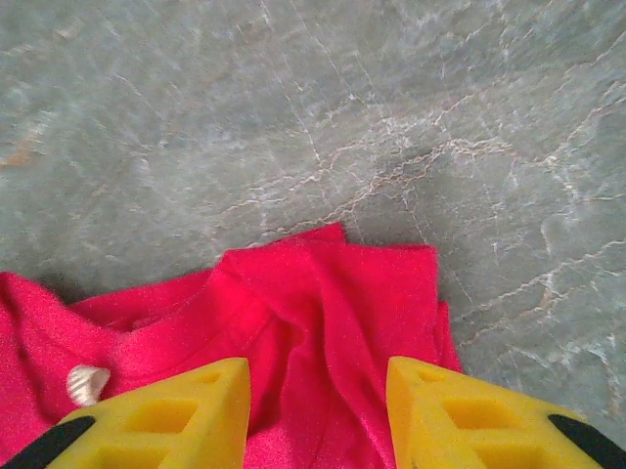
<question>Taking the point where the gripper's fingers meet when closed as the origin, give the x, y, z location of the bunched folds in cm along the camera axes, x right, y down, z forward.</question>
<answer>[0.5, -1.0, 4.1]</answer>
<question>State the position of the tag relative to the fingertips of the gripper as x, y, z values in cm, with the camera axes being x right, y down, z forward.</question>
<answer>[-8.9, 2.3, 5.2]</answer>
